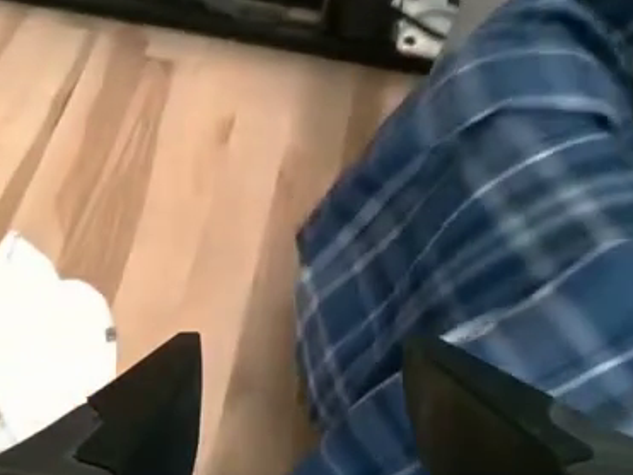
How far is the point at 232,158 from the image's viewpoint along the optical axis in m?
0.414

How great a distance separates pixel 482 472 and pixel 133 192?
0.354 metres

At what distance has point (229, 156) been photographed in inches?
16.31

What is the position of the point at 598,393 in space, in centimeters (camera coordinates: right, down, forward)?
(8.2, 4.6, 17.1)

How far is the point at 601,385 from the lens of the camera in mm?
171

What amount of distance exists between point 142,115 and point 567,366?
13.87 inches

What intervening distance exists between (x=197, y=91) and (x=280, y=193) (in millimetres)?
116

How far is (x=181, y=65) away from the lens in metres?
0.449

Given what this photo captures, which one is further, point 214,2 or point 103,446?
point 214,2

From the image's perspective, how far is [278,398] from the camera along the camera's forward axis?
334 millimetres

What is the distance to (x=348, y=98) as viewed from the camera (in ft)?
1.497

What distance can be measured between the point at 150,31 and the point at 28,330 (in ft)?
0.911

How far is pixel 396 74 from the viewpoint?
1.561ft

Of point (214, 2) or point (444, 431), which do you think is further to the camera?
point (214, 2)

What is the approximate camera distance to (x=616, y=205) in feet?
0.628

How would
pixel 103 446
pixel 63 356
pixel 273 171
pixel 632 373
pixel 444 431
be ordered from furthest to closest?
pixel 273 171
pixel 63 356
pixel 632 373
pixel 444 431
pixel 103 446

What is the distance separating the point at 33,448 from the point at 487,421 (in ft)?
0.185

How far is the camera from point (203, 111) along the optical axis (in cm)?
43.0

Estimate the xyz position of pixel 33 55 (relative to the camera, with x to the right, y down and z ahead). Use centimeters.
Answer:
(-23.5, -15.2, 43.4)

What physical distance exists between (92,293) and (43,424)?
0.088m

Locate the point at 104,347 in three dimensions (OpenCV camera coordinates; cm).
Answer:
(-13.3, 6.9, 32.7)

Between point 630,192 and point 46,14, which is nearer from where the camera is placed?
point 630,192

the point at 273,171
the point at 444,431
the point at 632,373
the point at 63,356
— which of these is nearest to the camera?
the point at 444,431
